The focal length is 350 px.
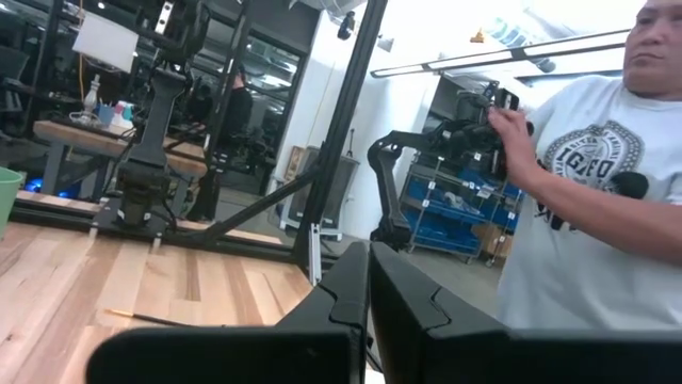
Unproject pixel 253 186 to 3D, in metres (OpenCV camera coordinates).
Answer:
(-0.974, -0.103, 3.715)

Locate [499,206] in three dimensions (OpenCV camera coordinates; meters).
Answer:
(2.150, 0.147, 4.752)

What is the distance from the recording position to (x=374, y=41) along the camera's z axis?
2.488 ft

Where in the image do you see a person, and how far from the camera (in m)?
(596,213), 0.524 m

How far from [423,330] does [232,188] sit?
3820 millimetres

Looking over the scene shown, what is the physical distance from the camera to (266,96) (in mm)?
4510

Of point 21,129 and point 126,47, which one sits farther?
point 21,129

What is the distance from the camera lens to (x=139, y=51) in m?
1.97

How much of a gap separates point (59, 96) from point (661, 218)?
4.63 meters

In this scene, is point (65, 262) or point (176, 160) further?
point (176, 160)

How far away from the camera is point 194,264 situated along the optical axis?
650 millimetres

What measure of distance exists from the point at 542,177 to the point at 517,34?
3.17 metres

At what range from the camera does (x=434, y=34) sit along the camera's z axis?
372.0cm

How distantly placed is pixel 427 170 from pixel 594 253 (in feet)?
13.34

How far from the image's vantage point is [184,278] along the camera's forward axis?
1.910 ft

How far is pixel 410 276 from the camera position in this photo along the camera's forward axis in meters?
0.08

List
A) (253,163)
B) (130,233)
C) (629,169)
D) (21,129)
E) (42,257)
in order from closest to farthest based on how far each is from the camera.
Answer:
1. (42,257)
2. (629,169)
3. (130,233)
4. (253,163)
5. (21,129)

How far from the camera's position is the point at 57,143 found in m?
1.76
